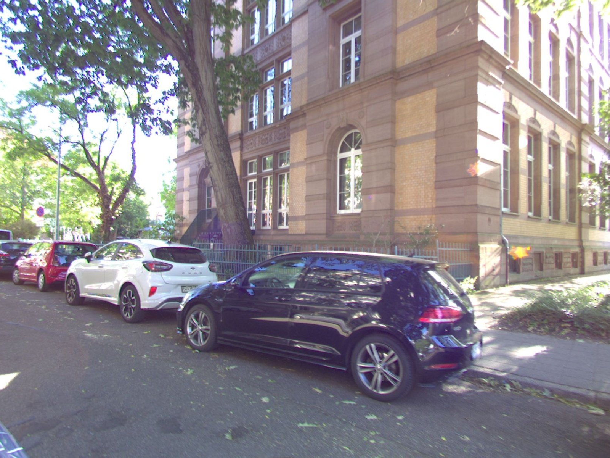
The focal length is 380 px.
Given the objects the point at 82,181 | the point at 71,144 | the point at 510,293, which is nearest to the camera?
the point at 510,293

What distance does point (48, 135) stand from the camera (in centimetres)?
2188

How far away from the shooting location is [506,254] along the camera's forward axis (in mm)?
11341

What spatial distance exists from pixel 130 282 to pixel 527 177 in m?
12.8

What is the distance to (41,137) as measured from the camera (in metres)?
18.2

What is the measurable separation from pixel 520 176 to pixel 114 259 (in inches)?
488

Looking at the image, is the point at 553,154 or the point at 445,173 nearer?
the point at 445,173

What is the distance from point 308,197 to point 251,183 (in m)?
5.66

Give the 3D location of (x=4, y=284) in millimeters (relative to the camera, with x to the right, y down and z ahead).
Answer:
(-9367, 1665, 11392)

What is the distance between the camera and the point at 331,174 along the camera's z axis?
47.6 feet

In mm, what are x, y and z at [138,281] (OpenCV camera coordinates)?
(-2951, 913, 6621)

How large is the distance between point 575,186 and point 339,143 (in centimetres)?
1103

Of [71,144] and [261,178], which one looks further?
[71,144]

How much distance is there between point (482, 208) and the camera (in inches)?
414

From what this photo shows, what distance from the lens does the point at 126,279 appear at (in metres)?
7.00

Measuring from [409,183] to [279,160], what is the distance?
23.9ft

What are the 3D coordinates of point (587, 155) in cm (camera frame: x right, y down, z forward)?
(1289, -326, 1807)

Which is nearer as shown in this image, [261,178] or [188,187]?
[261,178]

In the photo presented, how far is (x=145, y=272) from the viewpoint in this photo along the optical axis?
6.60m

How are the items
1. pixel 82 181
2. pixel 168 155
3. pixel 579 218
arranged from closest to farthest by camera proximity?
pixel 579 218 → pixel 82 181 → pixel 168 155

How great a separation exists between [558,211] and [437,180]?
7825mm

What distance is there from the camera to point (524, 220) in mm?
13012

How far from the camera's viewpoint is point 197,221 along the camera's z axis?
1939cm
